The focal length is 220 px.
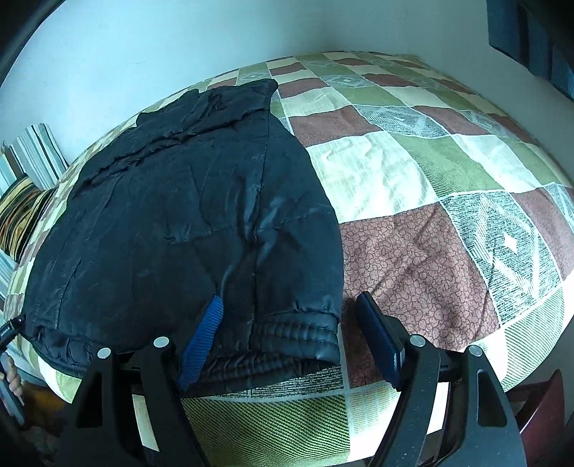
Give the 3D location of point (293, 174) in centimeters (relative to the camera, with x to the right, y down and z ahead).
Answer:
(0.3, -4.9, 15.9)

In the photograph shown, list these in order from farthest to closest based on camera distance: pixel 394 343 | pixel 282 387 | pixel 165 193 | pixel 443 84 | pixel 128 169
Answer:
pixel 443 84, pixel 128 169, pixel 165 193, pixel 282 387, pixel 394 343

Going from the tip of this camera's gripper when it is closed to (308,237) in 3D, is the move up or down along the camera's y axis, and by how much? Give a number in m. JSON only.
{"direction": "up", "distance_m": 0.038}

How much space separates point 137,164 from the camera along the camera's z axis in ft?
0.86

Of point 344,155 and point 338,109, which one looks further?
point 338,109

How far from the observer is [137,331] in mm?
111

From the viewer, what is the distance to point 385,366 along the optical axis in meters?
0.07

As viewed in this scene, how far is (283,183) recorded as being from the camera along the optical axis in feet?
0.50

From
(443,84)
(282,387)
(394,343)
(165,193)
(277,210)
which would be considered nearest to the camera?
(394,343)

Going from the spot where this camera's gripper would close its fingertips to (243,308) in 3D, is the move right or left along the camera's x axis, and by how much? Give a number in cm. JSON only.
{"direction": "left", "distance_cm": 2.5}

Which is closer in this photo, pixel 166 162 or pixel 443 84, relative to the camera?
pixel 166 162

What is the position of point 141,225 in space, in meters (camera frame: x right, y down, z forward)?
(-0.130, -0.013, 0.160)

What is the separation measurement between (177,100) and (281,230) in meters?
0.53

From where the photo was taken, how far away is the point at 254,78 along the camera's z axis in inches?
18.54

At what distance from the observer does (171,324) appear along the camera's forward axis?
0.362 feet

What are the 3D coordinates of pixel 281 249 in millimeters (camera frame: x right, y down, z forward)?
(-5, 5, 120)

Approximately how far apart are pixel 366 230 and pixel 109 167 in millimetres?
438

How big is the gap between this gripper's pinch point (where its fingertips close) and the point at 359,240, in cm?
5.7

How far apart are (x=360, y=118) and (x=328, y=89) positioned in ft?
0.46

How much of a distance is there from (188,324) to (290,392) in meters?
0.06

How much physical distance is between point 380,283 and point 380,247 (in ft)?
0.08

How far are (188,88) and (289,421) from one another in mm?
893

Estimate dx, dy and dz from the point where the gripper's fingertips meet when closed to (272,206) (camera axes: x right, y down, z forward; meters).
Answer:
(-0.013, -0.059, 0.012)

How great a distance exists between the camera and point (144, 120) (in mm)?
410

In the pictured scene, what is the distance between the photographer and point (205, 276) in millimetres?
124

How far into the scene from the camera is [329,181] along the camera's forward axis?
179mm
